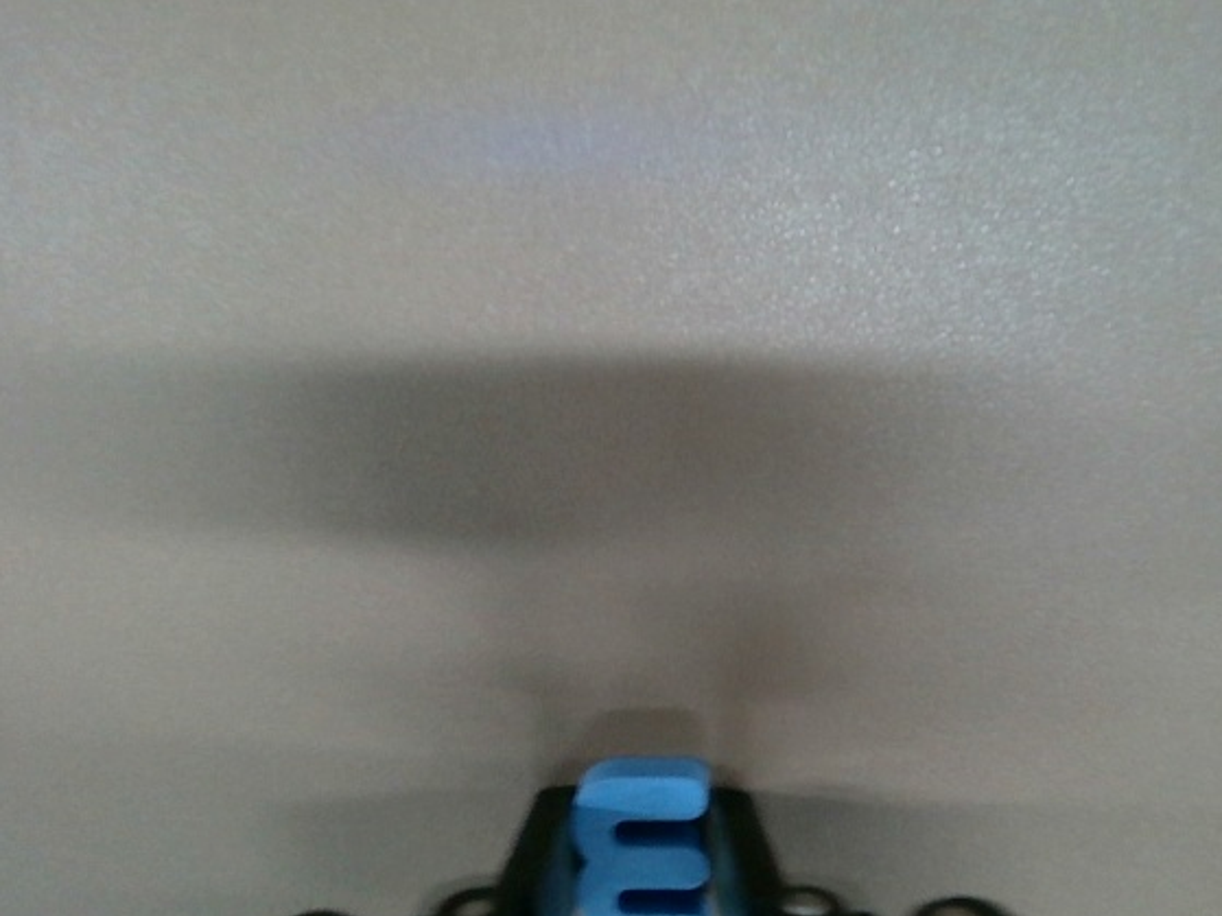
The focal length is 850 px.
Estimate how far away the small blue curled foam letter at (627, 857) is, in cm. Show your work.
Real span ≈ 2.1 cm
Edges: (582, 858), (705, 856)
Apparent span = √((705 - 582)² + (858 - 856)²) = 123 px
Depth = focal length · real span / apparent span = 850 · 2.1 / 123 = 14.5 cm
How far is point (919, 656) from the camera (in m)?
0.143
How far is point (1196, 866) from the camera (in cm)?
14.9
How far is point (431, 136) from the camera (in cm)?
12.8
